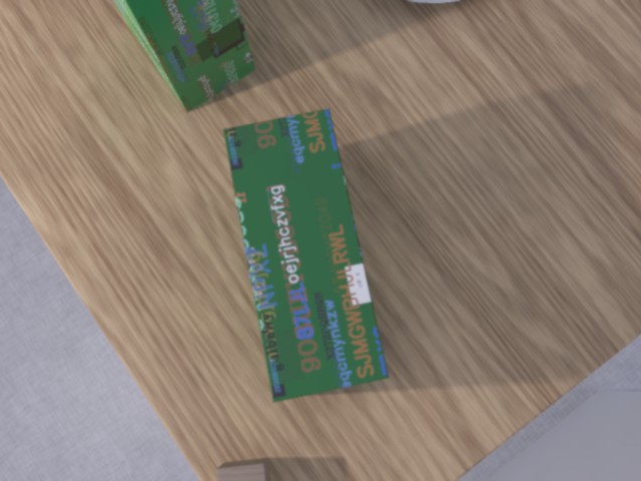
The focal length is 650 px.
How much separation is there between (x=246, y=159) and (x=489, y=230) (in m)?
0.200

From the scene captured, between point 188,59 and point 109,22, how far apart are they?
0.419 feet

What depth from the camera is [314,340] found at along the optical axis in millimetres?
382

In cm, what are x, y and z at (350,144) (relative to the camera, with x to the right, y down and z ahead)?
(2.3, -7.5, 50.9)

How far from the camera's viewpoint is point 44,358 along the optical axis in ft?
4.201

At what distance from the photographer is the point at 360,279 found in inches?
15.30

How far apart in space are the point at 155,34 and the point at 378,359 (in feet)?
0.792

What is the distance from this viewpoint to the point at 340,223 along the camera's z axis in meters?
0.396

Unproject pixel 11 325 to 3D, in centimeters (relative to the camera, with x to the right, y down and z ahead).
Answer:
(-61.3, 16.8, 129.5)

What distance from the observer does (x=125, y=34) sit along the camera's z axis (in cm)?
53.2

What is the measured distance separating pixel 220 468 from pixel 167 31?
0.285 metres

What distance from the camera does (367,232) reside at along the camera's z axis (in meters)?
0.494

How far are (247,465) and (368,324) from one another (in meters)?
0.135

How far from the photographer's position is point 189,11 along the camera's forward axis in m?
0.405

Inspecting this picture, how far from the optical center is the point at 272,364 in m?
0.379

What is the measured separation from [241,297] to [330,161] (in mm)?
139

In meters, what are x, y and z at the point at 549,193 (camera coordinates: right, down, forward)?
(0.177, -0.036, 0.497)

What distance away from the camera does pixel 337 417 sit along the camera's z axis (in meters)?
0.467
